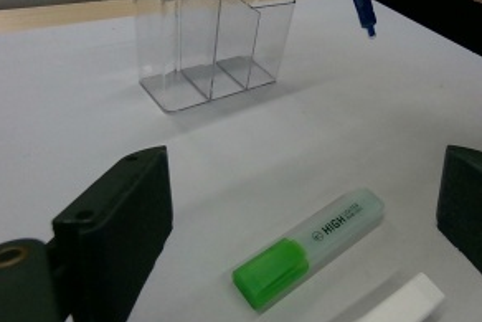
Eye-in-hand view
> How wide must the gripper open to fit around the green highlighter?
3.0 centimetres.
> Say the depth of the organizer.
28.1 centimetres.
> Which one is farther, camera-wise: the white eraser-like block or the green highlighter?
The green highlighter.
